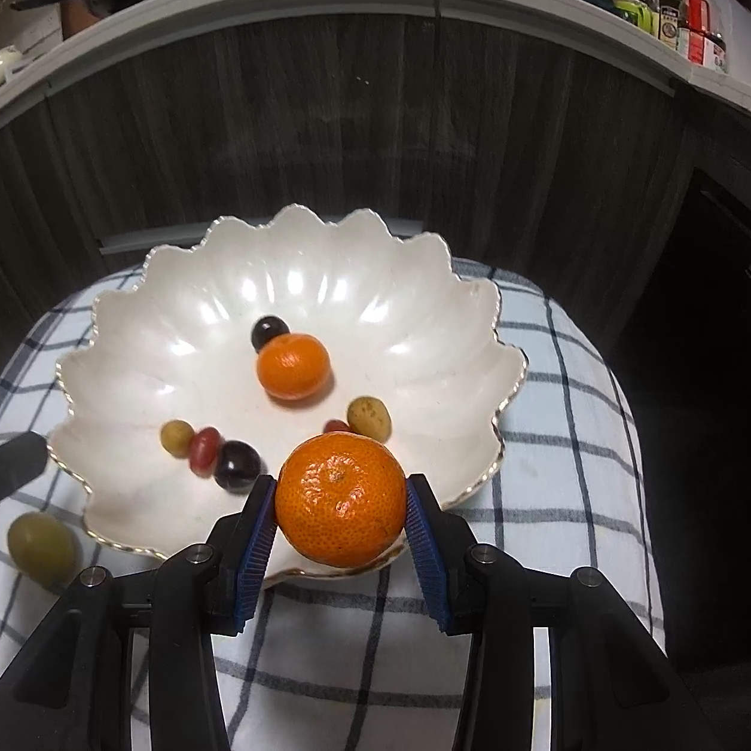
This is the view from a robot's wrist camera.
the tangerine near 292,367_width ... 4.6 centimeters.
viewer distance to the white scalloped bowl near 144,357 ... 25.2 centimeters.
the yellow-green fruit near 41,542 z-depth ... 14.9 centimeters.
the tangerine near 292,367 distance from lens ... 21.9 centimeters.
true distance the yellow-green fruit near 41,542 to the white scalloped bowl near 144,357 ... 15.6 centimeters.
